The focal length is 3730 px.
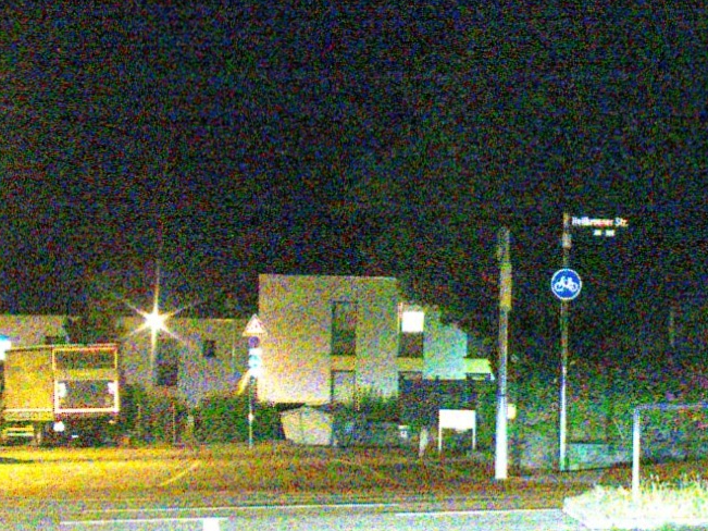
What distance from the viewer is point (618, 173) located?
55163mm

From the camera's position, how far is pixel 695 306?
57.0 m

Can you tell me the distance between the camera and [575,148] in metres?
55.6

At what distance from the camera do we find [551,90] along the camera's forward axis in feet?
183

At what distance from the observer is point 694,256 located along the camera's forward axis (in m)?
56.2

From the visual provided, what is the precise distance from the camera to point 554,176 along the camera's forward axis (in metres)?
55.9

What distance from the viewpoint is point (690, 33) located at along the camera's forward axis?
5584 centimetres

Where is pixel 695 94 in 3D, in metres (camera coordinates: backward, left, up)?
(-54.81, -5.03, 2.50)

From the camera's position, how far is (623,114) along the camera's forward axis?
54982 mm

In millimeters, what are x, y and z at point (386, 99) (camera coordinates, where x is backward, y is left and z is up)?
(-77372, -682, 3405)

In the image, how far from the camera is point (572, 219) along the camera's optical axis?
55797 millimetres
